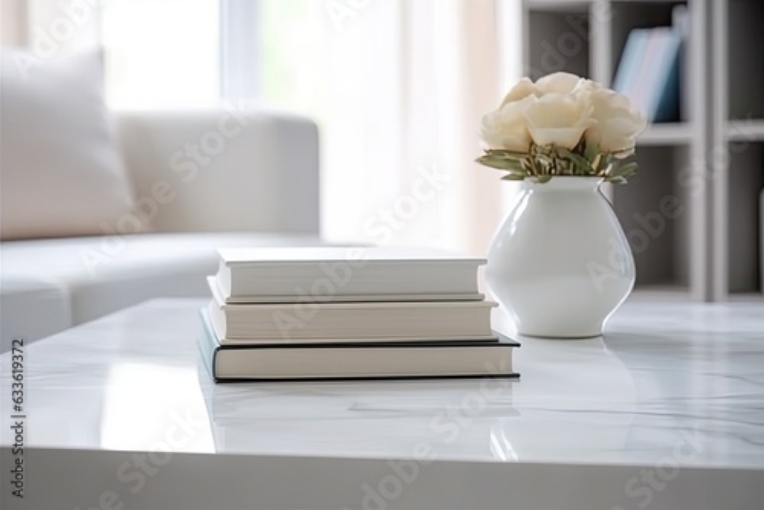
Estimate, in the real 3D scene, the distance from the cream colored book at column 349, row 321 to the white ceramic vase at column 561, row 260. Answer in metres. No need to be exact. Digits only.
0.3
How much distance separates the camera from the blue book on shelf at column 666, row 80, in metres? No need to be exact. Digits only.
3.6
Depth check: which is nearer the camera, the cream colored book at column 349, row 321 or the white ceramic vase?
cream colored book
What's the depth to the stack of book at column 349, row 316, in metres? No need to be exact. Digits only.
1.5
